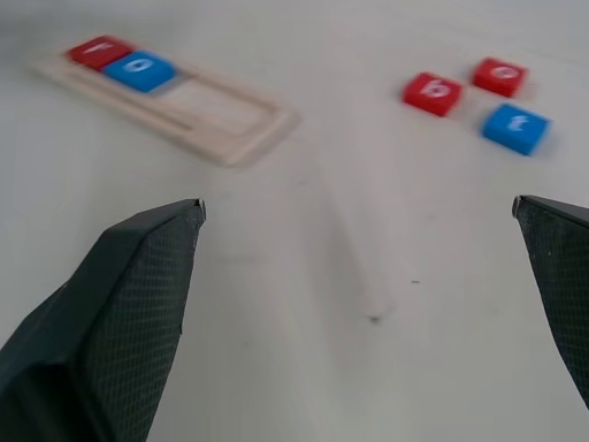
The span of the blue block @ (519, 129) from edge to edge is 3.2 centimetres.
In this image, the depth of the blue block @ (519, 129) is roughly 26.9 centimetres.
